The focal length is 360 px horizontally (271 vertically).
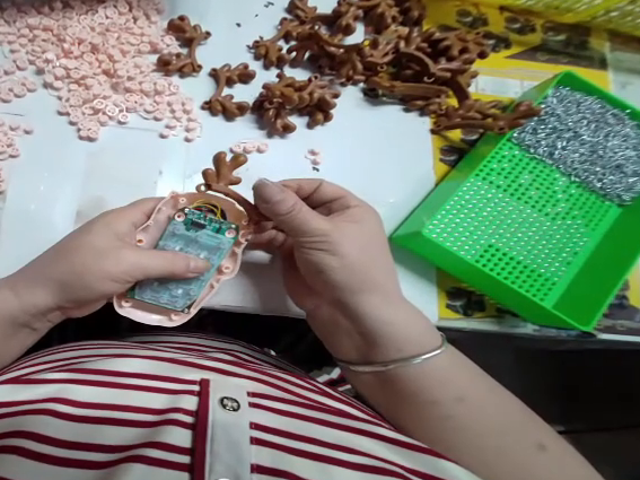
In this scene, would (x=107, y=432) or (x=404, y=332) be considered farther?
(x=404, y=332)

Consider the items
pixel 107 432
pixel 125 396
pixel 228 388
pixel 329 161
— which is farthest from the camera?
pixel 329 161

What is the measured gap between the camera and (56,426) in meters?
0.13

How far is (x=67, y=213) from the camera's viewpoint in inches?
8.83

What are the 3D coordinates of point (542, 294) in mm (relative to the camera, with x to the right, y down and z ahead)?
(159, 59, 400)

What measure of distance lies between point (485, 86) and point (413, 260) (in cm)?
24.2

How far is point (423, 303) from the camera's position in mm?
356

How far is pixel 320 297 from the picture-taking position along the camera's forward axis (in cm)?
23.9

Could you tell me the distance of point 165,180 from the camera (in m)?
0.27

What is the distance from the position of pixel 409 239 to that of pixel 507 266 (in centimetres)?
8.6

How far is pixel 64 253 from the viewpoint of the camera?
0.521ft

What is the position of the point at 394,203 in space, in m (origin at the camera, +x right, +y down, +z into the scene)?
(0.053, -0.040, 0.358)

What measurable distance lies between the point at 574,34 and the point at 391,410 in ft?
1.68

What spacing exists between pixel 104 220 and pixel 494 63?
1.434 feet

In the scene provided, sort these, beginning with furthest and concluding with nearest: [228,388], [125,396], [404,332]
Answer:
[404,332]
[228,388]
[125,396]

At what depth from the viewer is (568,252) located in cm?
42.6

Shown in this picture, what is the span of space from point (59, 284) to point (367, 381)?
0.20 metres

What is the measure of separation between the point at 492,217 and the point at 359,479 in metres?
0.29

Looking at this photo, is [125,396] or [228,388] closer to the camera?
[125,396]

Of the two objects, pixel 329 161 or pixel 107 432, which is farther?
pixel 329 161

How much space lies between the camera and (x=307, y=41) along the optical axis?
13.24 inches

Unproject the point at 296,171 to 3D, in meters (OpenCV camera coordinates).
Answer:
(-0.020, -0.075, 0.324)

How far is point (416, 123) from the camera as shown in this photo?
1.311ft
